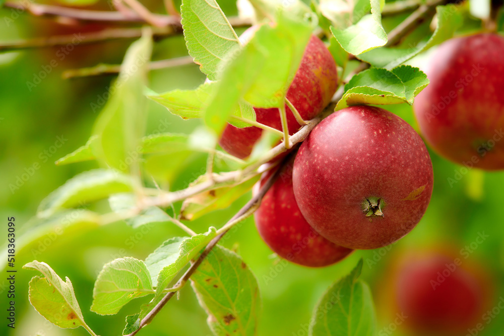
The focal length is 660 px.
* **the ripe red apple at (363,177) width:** 7.2 cm
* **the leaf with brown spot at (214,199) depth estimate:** 36.6 cm
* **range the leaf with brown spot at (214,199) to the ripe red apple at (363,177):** 8.6 cm
